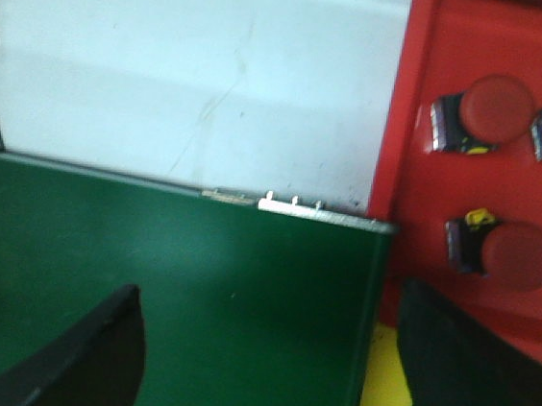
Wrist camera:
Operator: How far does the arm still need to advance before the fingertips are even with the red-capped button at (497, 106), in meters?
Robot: 0.151 m
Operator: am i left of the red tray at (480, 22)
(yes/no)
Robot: Yes
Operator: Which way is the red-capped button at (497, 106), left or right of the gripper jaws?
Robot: Right
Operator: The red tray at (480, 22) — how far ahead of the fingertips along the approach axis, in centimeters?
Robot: 24.6 cm
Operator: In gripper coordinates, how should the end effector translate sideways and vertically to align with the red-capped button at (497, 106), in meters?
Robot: 0.115 m to the right, 0.024 m up
